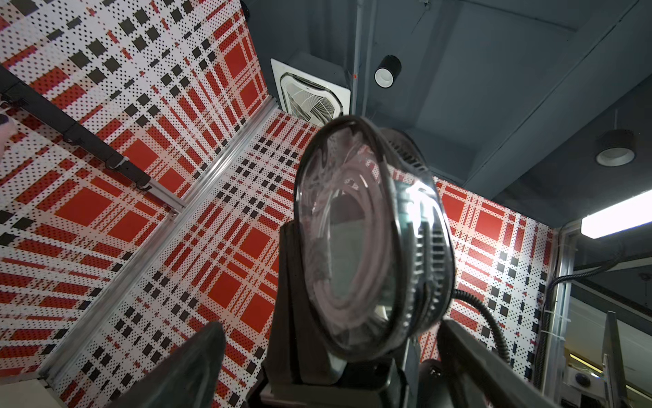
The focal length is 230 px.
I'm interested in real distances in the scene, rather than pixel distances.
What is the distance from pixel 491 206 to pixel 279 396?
0.79m

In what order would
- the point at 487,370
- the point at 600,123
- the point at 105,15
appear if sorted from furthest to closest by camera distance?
the point at 600,123, the point at 105,15, the point at 487,370

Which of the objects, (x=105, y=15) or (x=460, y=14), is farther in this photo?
(x=460, y=14)

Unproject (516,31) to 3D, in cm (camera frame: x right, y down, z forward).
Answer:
(159.1, -135.3, 189.2)

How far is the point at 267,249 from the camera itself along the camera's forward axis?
0.69 metres

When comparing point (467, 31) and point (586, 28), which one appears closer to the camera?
point (586, 28)

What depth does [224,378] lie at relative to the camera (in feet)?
1.86

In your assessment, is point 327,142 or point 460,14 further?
point 460,14

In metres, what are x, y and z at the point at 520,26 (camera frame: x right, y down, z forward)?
(1.595, -1.363, 1.853)

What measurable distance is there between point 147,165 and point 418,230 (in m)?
0.72

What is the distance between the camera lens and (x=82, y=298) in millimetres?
595

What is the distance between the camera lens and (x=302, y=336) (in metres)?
0.12

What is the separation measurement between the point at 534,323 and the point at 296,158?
0.79m

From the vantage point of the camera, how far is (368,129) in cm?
9.4

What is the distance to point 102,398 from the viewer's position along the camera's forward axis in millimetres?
570

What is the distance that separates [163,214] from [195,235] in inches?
4.11

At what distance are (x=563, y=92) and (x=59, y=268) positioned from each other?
8.712 ft

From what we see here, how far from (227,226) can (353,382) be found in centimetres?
69.6

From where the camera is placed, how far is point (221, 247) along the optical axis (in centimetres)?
70.0

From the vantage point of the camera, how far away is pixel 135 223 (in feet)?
2.09

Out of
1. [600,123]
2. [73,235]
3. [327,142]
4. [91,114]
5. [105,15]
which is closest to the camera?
[327,142]

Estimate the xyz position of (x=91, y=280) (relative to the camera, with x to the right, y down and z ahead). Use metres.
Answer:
(-0.596, 0.182, 0.598)

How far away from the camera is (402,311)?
0.07 metres
